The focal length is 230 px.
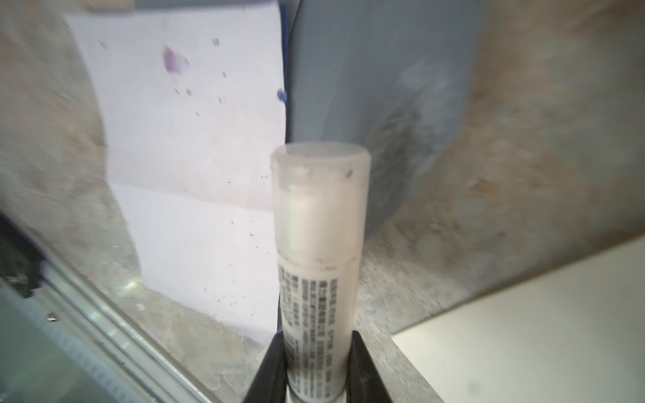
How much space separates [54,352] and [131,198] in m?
0.28

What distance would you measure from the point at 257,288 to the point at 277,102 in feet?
0.35

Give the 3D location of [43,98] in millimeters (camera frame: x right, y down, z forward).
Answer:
(-183, -77, 155)

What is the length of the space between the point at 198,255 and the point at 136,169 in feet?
0.22

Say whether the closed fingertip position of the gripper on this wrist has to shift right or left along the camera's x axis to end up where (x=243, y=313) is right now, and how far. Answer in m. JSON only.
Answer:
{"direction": "left", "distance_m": 0.047}

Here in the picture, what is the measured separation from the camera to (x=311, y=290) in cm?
6.2

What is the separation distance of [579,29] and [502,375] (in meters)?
0.14

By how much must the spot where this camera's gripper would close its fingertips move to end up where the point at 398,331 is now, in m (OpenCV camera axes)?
(0.050, 0.010, 0.034)

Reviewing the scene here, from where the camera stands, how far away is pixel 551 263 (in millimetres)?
95

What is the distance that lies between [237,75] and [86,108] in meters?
0.12

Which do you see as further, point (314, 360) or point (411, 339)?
point (411, 339)

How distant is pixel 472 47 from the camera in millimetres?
81

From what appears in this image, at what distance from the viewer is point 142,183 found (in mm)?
151

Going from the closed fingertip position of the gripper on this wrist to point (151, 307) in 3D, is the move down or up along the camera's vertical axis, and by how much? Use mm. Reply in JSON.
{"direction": "down", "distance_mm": 22}

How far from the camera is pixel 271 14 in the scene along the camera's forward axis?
0.10 meters

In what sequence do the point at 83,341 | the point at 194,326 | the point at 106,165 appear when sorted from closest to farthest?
the point at 106,165 → the point at 194,326 → the point at 83,341

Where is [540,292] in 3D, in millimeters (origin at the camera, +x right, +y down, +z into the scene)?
(101, 30, 99)

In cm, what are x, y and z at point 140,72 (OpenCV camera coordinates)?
(-9.5, -7.6, 12.5)

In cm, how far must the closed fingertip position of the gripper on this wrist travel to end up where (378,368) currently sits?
7.4

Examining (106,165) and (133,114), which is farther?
(106,165)

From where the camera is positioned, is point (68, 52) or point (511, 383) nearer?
point (511, 383)

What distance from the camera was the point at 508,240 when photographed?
9.7 cm

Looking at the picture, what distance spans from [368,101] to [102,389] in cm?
40.2

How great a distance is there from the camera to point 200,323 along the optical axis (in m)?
0.18

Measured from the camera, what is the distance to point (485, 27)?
79mm

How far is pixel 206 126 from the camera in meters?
0.12

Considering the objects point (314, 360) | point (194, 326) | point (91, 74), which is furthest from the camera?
point (194, 326)
